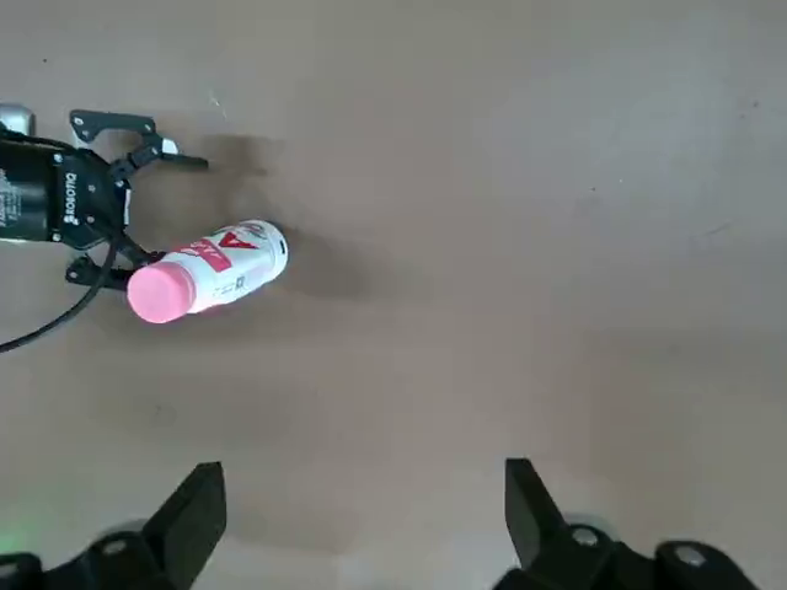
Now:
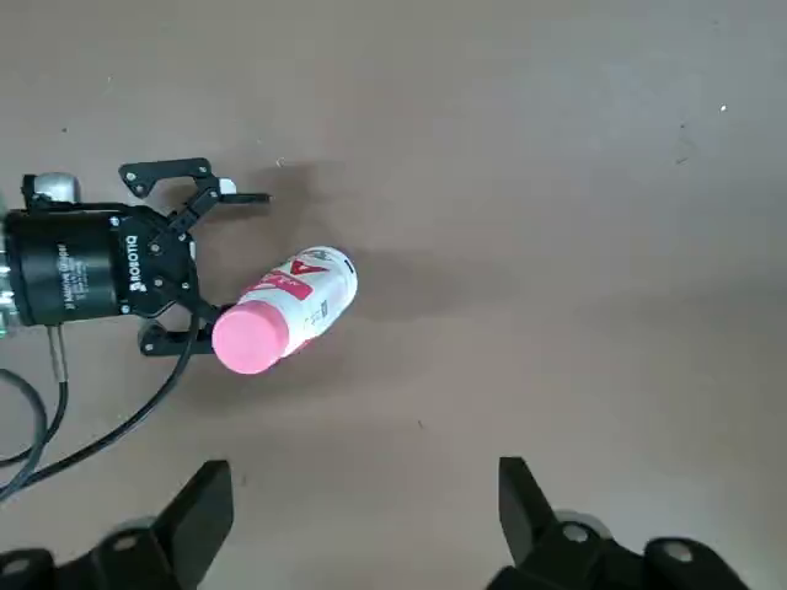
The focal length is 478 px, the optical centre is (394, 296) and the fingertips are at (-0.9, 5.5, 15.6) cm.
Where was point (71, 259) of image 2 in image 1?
[9, 183]
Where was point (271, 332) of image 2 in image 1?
[178, 294]
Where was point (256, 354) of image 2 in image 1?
[163, 308]
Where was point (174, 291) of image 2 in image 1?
[104, 230]
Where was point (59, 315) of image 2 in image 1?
out of view
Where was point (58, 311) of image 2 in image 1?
out of view
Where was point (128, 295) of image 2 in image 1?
[60, 225]
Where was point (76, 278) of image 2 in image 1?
[11, 200]
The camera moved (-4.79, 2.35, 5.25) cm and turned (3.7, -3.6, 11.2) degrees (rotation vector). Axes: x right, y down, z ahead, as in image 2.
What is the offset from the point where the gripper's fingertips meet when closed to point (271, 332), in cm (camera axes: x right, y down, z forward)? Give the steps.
Same point in image 1: (178, 294)
Lens distortion: small
Corrected for the turn = (178, 294) rotated by (-3.7, 3.6, -11.2) degrees = (219, 363)
Disparity in x = 219 - 271 = -52 px
Pixels from centre = 219 - 394 = -175 px
Depth = (focal length * move right - pixels from centre * move ahead) / disparity = (478 * (-4.79) - (-175) * 5.25) / (-52) = (-2289.62 - (-918.75)) / (-52) = -1370.87 / (-52) = 26.4 cm
Right of the camera = (x - centre x) * depth / focal length = (271 - 394) * 26.4 / 478 = -6.8 cm
Down from the camera = (y - centre y) * depth / focal length = (332 - 296) * 26.4 / 478 = 2.0 cm
From the fingertips = (right, down, depth) - fingertips = (-6.8, 2.0, 26.4) - (-0.9, 5.5, 15.6) = (-5.9, -3.5, 10.8) cm
Between the fingers? no
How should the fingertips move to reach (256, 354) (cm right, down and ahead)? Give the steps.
Same point in image 1: (163, 308)
Lens distortion: small
Corrected for the turn = (163, 308) rotated by (-3.7, 3.6, -11.2) degrees = (207, 379)
Disparity in x = 207 - 256 = -49 px
Pixels from centre = 207 - 394 = -187 px
Depth = (focal length * move right - pixels from centre * move ahead) / disparity = (478 * (-4.79) - (-187) * 5.25) / (-49) = (-2289.62 - (-981.75)) / (-49) = -1307.87 / (-49) = 26.7 cm
Right of the camera = (x - centre x) * depth / focal length = (256 - 394) * 26.7 / 478 = -7.7 cm
Down from the camera = (y - centre y) * depth / focal length = (354 - 296) * 26.7 / 478 = 3.2 cm
From the fingertips = (right, down, depth) - fingertips = (-7.7, 3.2, 26.7) - (-0.9, 5.5, 15.6) = (-6.8, -2.3, 11.1) cm
Between the fingers? no
